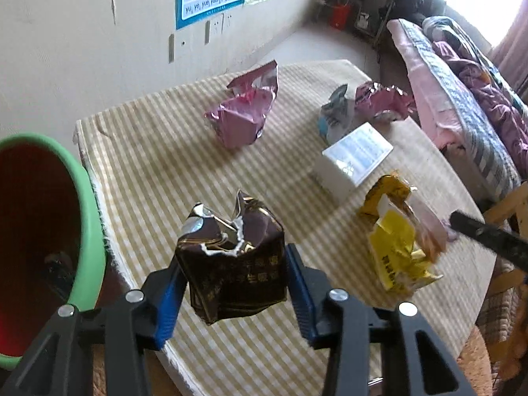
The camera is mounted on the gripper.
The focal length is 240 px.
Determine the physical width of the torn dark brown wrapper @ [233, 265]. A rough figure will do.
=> About 5 cm
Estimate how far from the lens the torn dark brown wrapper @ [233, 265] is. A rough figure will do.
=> About 10 cm
